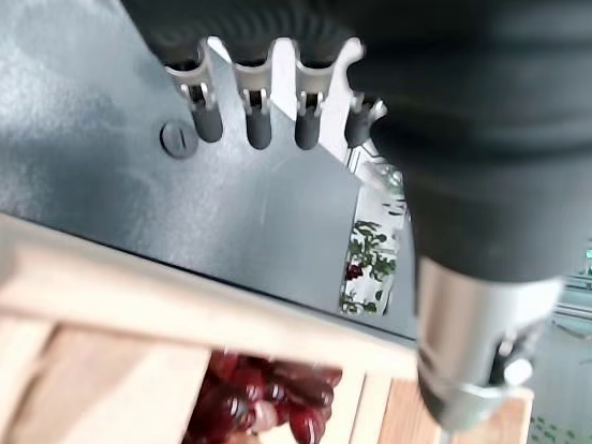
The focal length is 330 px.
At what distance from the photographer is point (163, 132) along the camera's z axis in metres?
0.216

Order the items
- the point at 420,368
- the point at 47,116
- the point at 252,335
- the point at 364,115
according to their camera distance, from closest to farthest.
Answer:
the point at 252,335, the point at 420,368, the point at 364,115, the point at 47,116

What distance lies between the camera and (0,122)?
6.23 inches

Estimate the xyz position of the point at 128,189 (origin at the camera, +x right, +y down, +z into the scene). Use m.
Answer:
(-0.099, -0.019, 0.200)

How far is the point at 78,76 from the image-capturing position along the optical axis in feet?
0.601

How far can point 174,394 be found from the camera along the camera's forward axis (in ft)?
0.195

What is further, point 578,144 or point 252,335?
point 252,335

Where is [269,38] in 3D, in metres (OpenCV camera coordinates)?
(-0.006, -0.041, 0.079)

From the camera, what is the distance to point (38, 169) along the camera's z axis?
16.8 centimetres

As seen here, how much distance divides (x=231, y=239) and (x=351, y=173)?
0.178 metres

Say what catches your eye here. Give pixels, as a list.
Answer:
- dark cart deck (73, 168)

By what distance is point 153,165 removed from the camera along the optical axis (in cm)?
21.2

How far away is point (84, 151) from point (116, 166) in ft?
0.056

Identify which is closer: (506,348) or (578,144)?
(578,144)

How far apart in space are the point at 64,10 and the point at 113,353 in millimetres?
202

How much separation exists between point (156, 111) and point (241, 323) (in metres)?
0.187

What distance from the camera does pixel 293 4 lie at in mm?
65

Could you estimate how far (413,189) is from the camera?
0.216ft
